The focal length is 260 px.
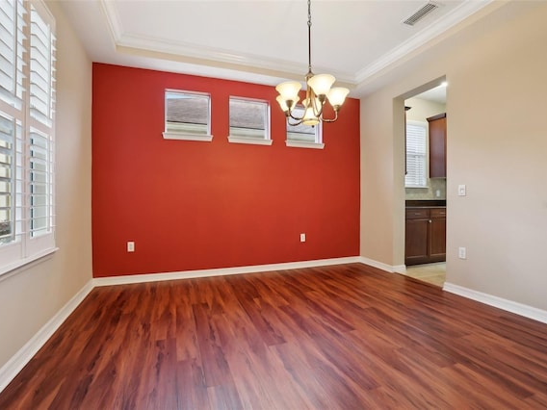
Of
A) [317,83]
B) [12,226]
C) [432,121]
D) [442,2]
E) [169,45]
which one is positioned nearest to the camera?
[12,226]

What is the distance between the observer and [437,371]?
1.62 m

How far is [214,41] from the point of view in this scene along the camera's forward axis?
120 inches

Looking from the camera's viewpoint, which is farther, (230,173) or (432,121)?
(432,121)

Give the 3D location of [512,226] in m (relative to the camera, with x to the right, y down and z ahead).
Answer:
(2.27, 0.21, 2.53)

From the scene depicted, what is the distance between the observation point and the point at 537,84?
234 cm

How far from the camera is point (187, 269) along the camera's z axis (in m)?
3.53

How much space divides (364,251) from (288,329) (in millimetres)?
2703

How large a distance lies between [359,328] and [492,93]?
8.66 ft

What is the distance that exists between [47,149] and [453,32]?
12.7 ft

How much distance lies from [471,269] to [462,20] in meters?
2.53

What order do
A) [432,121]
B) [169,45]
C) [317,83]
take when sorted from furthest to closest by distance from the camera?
[432,121] → [169,45] → [317,83]

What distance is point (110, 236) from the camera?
3223mm

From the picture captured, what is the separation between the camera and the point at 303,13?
259cm

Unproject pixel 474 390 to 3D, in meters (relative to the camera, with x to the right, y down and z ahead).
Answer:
(1.10, 1.02, 1.46)

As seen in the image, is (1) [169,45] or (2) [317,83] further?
(1) [169,45]

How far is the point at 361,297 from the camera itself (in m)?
2.86

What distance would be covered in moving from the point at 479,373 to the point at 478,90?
2665mm

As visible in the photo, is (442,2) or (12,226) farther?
(442,2)

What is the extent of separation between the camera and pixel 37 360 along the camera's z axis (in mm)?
1677

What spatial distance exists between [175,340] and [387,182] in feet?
11.3

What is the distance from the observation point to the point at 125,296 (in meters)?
2.83

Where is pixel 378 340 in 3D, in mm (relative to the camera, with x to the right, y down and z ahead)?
(793, 1019, 1989)
